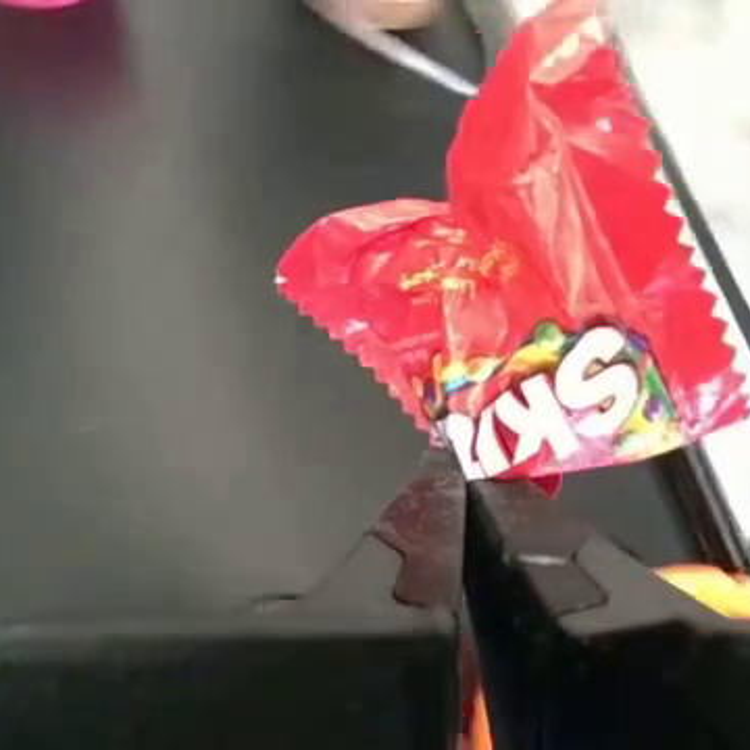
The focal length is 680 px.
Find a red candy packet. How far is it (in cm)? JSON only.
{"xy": [513, 298], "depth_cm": 10.2}
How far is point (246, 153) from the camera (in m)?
0.48
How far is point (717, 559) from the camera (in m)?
0.49
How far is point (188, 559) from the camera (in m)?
0.37
